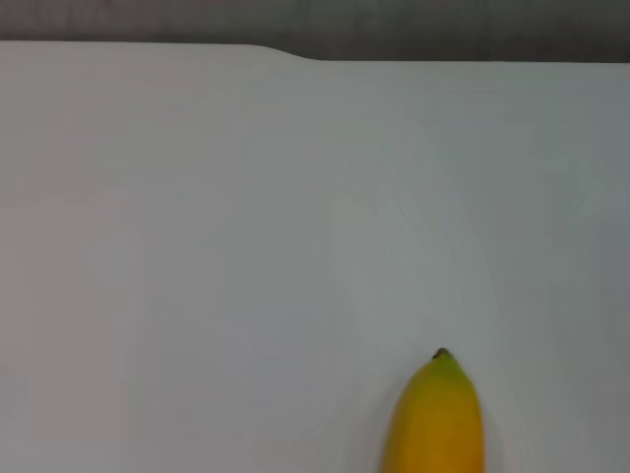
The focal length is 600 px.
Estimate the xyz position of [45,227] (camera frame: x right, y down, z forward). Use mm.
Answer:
(-139, -6, 320)

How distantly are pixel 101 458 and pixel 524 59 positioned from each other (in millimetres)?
482

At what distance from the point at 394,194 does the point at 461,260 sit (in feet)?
0.203

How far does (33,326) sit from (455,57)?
414 mm

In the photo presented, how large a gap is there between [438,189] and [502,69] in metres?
0.175

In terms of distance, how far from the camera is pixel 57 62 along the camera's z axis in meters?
0.447

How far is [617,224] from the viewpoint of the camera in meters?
0.360

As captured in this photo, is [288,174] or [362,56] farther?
[362,56]

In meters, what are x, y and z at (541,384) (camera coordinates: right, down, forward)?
(0.105, 0.065, 0.271)

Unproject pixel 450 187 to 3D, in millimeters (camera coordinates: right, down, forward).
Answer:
(88, -32, 373)

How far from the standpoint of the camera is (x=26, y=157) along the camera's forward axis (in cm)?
36.2

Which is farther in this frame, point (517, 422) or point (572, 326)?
point (572, 326)

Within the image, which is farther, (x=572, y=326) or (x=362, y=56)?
(x=362, y=56)

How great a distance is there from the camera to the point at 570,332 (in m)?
0.295

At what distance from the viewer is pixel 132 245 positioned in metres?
0.315

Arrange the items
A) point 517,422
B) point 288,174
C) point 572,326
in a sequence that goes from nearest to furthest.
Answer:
point 517,422 → point 572,326 → point 288,174

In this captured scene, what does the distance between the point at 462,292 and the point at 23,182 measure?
0.251 m

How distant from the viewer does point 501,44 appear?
528 mm

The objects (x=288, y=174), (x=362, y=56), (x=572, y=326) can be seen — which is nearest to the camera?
(x=572, y=326)

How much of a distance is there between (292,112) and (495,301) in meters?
0.198

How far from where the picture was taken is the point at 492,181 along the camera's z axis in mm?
381

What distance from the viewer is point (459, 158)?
1.303ft

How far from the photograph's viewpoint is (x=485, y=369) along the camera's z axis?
0.902 ft
